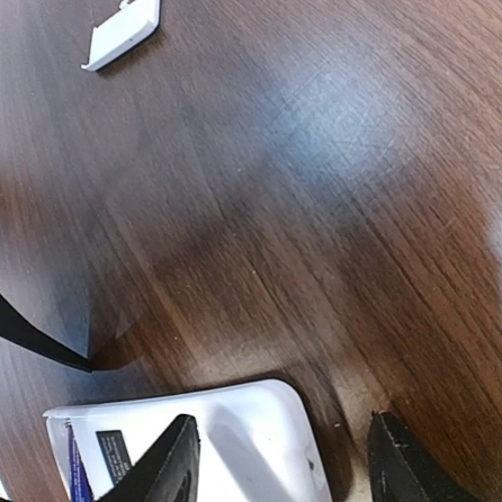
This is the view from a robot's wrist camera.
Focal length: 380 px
From the fingertips, the distance to the dark label at (x=110, y=440) comes to 72 mm.
